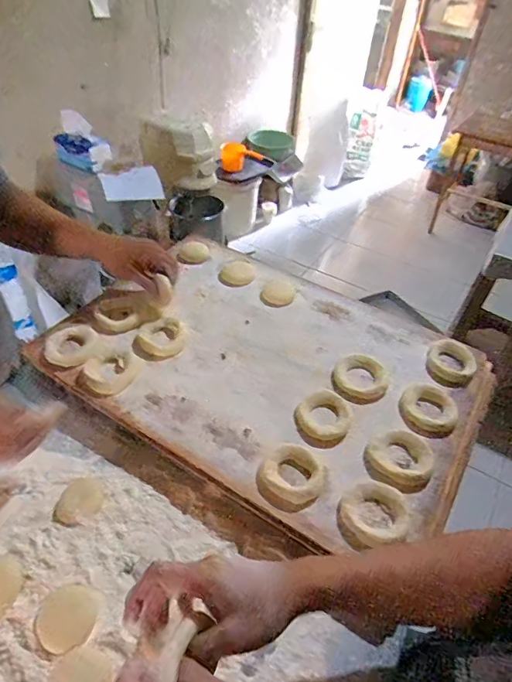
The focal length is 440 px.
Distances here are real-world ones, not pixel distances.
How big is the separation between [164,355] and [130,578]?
1.007 feet

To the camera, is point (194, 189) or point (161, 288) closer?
point (161, 288)

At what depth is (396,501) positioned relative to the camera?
0.520 m

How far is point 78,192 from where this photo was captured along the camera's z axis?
67.85 inches

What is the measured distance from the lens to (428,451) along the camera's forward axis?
0.578 meters

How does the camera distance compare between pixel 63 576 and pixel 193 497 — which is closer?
pixel 63 576

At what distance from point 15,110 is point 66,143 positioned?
195 millimetres

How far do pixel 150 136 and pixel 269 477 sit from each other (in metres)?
1.683

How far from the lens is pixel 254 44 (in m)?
2.456

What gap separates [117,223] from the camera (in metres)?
1.770

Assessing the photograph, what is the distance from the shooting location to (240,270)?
33.35 inches

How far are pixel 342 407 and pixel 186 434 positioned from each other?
219 mm

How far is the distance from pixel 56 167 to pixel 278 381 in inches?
58.99

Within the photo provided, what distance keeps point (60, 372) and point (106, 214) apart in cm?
128.1

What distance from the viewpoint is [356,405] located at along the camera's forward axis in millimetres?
621

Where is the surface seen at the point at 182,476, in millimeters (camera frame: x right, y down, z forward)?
(-97, 179, 578)

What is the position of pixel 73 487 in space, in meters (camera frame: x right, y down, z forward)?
(-0.236, 0.189, 0.564)

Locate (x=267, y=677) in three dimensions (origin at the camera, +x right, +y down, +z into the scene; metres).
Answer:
(0.012, 0.332, 0.432)

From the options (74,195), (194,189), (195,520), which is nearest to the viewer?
(195,520)

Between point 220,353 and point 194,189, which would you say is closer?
point 220,353

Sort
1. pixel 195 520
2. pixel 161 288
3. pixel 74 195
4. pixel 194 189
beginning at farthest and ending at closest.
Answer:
1. pixel 194 189
2. pixel 74 195
3. pixel 161 288
4. pixel 195 520

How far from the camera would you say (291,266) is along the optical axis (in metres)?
2.420

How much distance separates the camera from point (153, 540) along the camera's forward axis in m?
0.524
